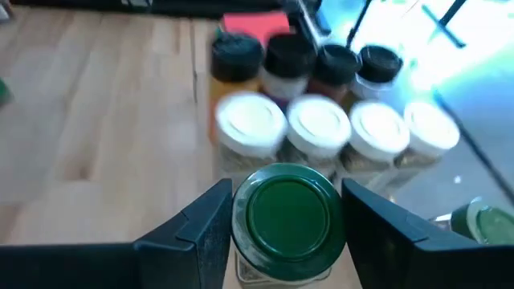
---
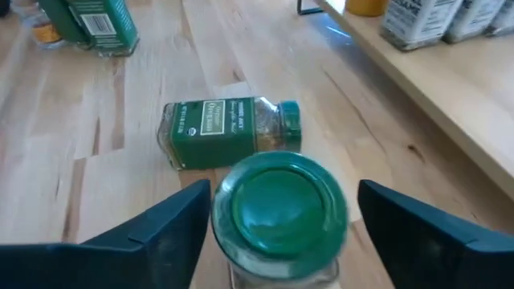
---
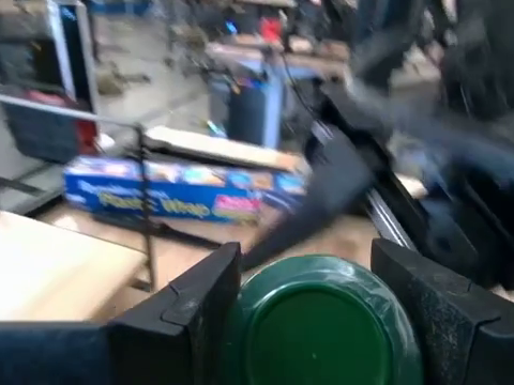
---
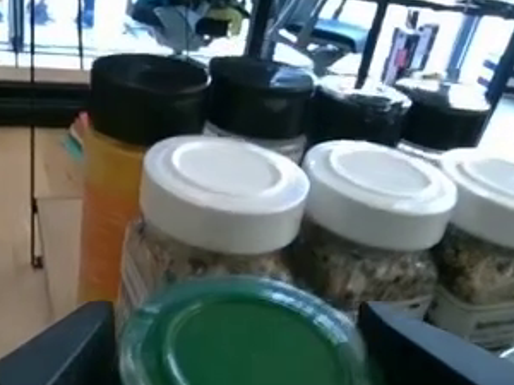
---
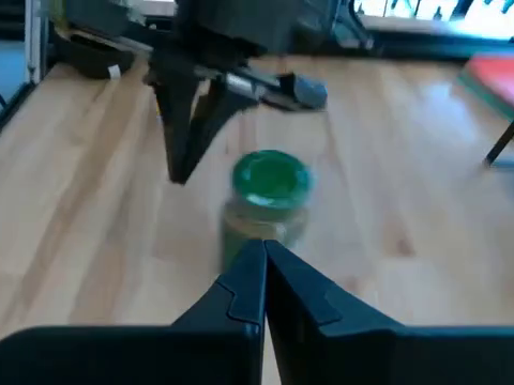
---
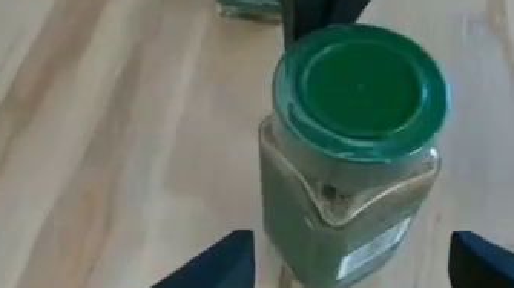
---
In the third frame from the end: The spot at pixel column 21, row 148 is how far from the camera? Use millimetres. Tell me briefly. Looks like 465 mm.
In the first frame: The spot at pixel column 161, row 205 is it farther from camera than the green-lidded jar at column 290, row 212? Yes
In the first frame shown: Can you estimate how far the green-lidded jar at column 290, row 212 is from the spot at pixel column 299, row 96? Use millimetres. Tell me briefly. Approximately 173 mm.
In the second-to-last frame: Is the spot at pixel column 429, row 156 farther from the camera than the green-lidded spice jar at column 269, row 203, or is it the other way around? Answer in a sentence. I think the spot at pixel column 429, row 156.
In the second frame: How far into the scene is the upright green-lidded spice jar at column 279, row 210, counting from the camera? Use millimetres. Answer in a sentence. It's about 86 mm away.
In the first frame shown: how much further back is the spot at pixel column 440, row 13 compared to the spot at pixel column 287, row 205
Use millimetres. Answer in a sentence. My estimate is 2580 mm.
